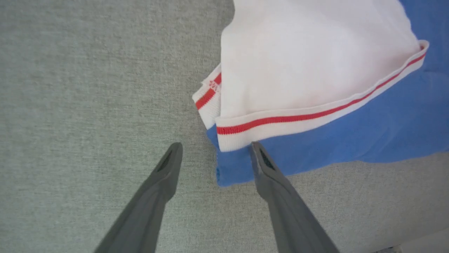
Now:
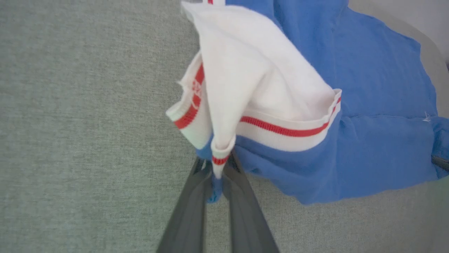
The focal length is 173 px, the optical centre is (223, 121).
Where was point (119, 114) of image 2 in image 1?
[183, 57]
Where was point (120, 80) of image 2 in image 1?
[182, 17]
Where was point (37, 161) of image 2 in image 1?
[106, 103]
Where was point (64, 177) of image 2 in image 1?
[134, 120]
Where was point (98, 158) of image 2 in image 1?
[165, 103]
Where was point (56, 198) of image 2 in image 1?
[129, 140]
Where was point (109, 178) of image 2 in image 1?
[177, 123]
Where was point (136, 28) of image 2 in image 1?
out of view
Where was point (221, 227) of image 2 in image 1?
hidden
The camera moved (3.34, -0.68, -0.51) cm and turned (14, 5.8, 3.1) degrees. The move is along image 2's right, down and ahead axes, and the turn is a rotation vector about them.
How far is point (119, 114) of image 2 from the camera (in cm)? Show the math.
In image 1: (183, 57)
Lens distortion: small
Without the rotation = (183, 57) rotated by (-14, -5.8, -3.1) degrees = (165, 103)
Parallax in x = 165 - 119 = 46 px
Pixels from centre = 165 - 223 = -58 px
Depth = (focal length * move right - pixels from centre * move ahead) / parallax = (173 * 3.34 - (-58) * (-0.51)) / 46 = (577.82 - 29.58) / 46 = 548.24 / 46 = 11.9 cm
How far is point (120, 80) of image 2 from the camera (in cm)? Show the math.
In image 1: (182, 17)
Lens distortion: small
Without the rotation = (182, 17) rotated by (-14, -5.8, -3.1) degrees = (164, 69)
Parallax in x = 164 - 120 = 44 px
Pixels from centre = 164 - 223 = -59 px
Depth = (focal length * move right - pixels from centre * move ahead) / parallax = (173 * 3.34 - (-59) * (-0.51)) / 44 = (577.82 - 30.09) / 44 = 547.73 / 44 = 12.4 cm
